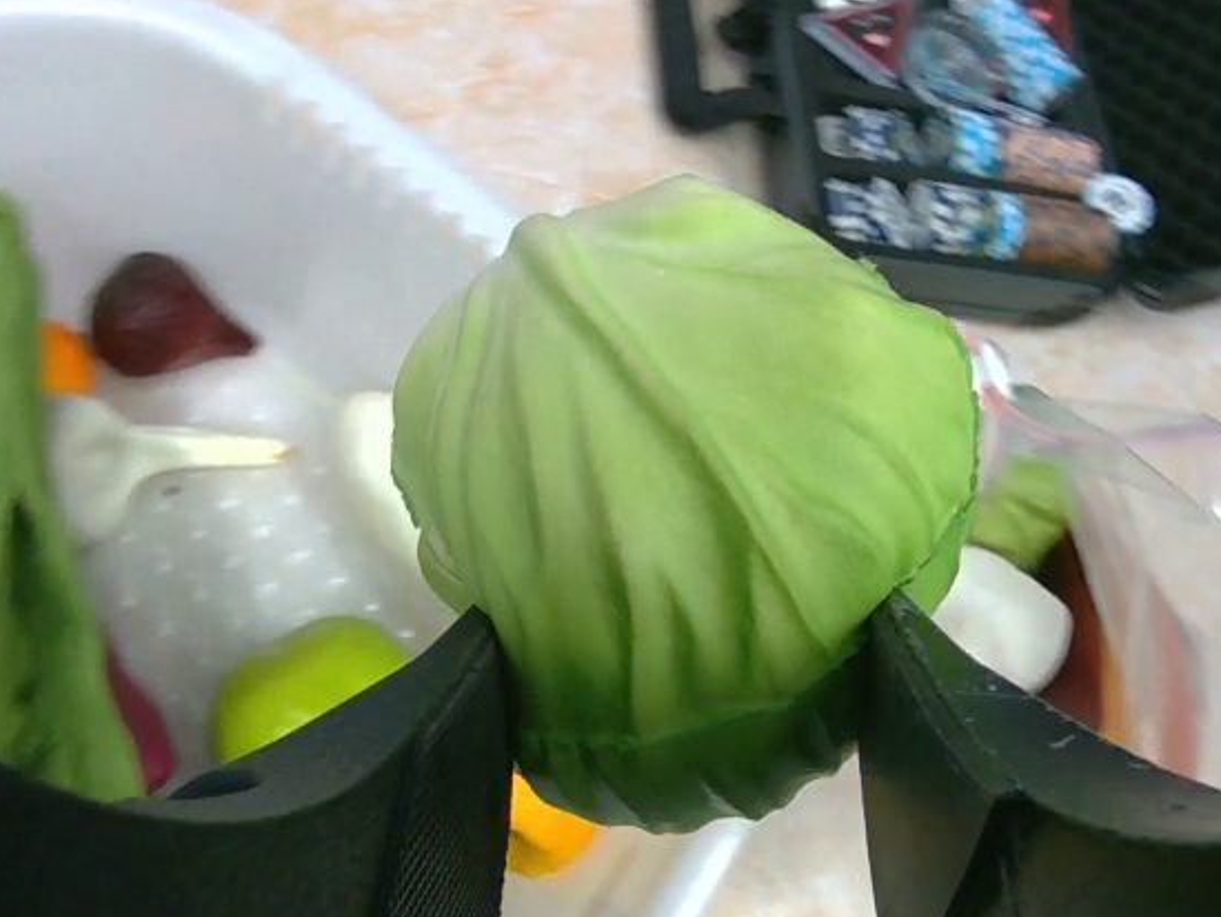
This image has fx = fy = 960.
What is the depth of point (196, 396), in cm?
40.6
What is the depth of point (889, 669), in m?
0.106
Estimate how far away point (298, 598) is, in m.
0.395
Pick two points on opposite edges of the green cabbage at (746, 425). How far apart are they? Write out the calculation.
Physical size ~ 7.4 cm
Edges: (511, 667), (885, 285)
Size in the image = sqrt((885 - 511)**2 + (667 - 285)**2) = 535 px
